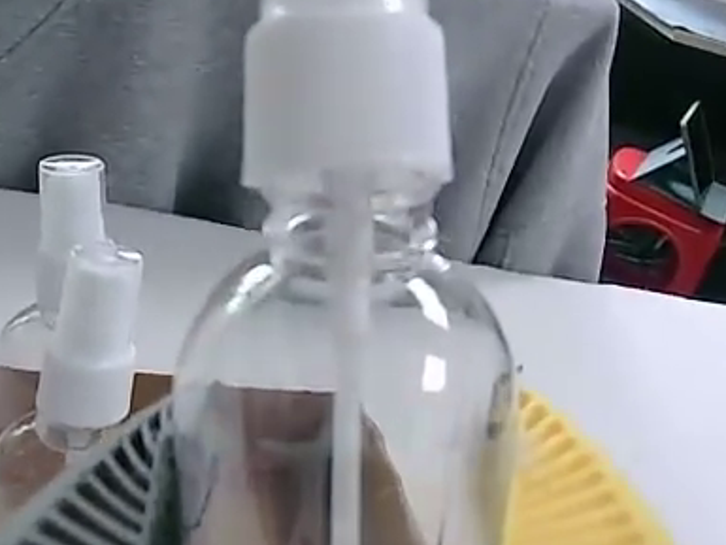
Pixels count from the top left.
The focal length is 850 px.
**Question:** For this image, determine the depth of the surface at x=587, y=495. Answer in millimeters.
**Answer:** about 96 mm

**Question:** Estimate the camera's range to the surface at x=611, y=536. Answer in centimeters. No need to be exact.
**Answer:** about 9 cm

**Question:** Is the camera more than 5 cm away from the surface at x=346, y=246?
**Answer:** yep

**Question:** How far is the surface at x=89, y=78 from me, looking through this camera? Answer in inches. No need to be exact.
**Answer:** about 20 in

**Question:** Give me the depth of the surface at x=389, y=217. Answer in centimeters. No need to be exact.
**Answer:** about 9 cm

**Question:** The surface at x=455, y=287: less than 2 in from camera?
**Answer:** nope

